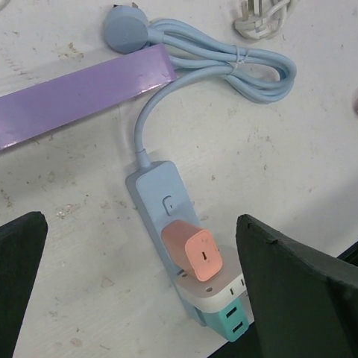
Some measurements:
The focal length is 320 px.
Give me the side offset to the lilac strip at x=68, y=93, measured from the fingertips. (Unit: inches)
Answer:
2.1 inches to the left, roughly.
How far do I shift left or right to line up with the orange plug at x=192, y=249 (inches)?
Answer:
Should be 1.5 inches to the right.
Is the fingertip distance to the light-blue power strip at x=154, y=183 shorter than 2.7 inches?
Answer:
No
